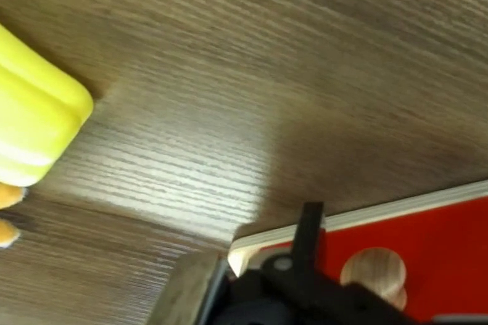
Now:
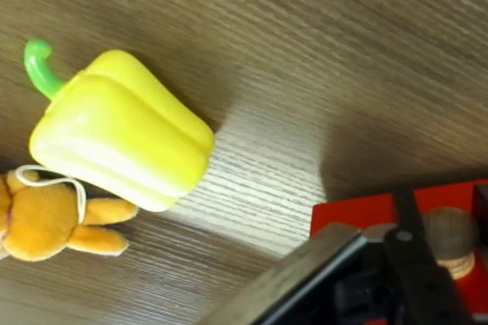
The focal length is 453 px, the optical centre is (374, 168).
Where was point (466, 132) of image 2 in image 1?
[385, 74]
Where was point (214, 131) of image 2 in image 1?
[92, 91]
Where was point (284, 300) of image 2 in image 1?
on the gripper
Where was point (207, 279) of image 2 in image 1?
[127, 270]
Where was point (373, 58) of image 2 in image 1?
out of view
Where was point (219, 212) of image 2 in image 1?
[122, 191]
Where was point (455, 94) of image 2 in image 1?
[364, 26]
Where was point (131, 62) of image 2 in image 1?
out of view
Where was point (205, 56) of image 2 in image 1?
out of view
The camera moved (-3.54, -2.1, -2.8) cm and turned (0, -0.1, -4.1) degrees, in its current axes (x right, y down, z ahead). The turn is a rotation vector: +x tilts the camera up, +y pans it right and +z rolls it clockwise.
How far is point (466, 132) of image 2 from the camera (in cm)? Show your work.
Same point in image 1: (385, 74)
Lens distortion: small
Without the rotation = (385, 74) rotated by (0, 0.1, 4.1) degrees = (392, 75)
Shift in x = 392 − 466 = -74 px
Pixels from centre = 392 − 374 = 18 px
Depth = (focal length × move right − pixels from centre × move ahead) ÷ shift = (453 × (-3.54) − 18 × (-2.8)) ÷ (-74) = (-1603.62 − (-50.4)) ÷ (-74) = -1553.22 ÷ (-74) = 21.0 cm
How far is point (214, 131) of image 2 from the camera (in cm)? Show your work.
Same point in image 1: (92, 91)
Lens distortion: small
Without the rotation = (92, 91) rotated by (0, 0.1, 4.1) degrees = (99, 71)
Shift in x = 99 − 214 = -115 px
Pixels from centre = 99 − 374 = -275 px
Depth = (focal length × move right − pixels from centre × move ahead) ÷ shift = (453 × (-3.54) − (-275) × (-2.8)) ÷ (-115) = (-1603.62 − 770) ÷ (-115) = -2373.62 ÷ (-115) = 20.6 cm
